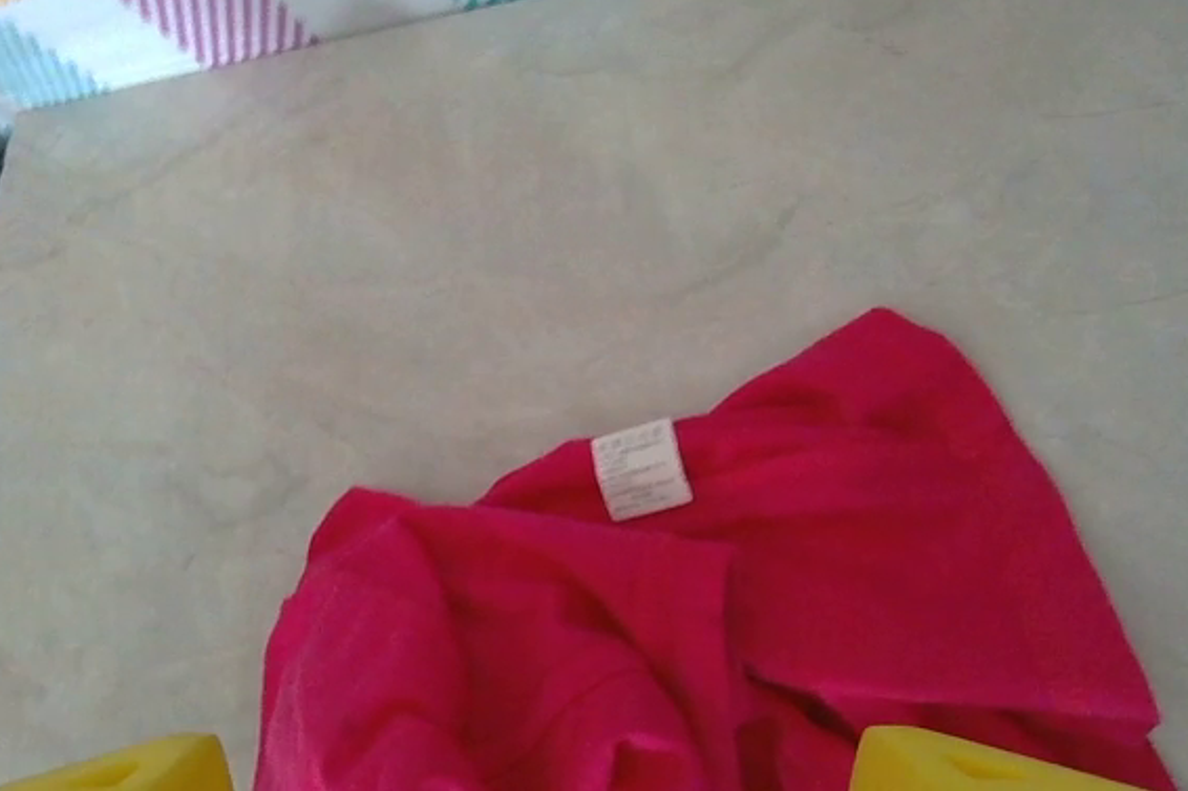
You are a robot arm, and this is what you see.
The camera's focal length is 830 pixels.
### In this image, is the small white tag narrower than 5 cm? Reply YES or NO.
YES.

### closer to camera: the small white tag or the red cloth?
The red cloth.

